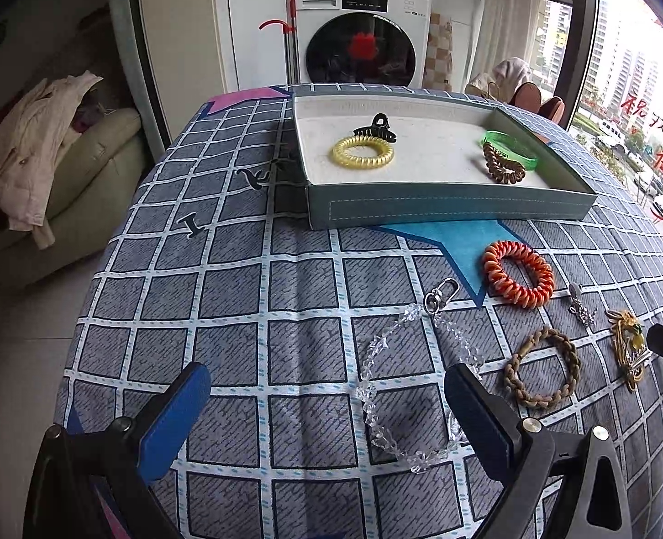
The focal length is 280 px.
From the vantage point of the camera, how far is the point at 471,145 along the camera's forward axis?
10.79 inches

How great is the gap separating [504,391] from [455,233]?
4.34 inches

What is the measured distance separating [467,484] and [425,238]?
0.15 m

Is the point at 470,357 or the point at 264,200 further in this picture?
the point at 264,200

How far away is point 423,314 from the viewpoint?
14.3 cm

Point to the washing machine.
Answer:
(360, 31)

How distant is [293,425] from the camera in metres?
0.11

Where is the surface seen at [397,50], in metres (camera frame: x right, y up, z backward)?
(0.297, 0.979, -0.948)

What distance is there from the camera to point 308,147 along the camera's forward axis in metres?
0.25

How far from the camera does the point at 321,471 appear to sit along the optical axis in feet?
0.31

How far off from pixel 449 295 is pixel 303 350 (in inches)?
3.41

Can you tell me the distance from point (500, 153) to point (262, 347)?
0.30 m

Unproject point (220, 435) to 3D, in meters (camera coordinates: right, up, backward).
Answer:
(-0.050, -0.074, -0.104)

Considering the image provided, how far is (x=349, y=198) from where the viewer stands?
16.3cm

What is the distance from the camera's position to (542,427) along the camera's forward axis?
56 mm

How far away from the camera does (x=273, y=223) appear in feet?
0.61

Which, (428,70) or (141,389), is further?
(428,70)

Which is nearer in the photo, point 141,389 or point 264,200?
point 141,389

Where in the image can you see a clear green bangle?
(513, 150)

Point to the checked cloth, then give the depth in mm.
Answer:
[232, 291], 153 mm
